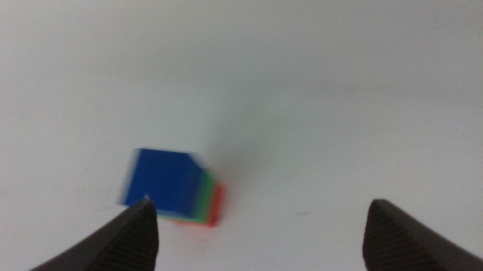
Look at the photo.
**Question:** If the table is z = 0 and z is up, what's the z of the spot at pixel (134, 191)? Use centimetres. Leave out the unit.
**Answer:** 15.1

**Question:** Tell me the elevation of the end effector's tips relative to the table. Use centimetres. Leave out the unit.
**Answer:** 31.0

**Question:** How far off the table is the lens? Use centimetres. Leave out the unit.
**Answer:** 43.2

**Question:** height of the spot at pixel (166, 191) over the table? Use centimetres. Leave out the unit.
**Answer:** 15.0

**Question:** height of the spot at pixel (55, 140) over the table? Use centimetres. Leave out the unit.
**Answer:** 0.0

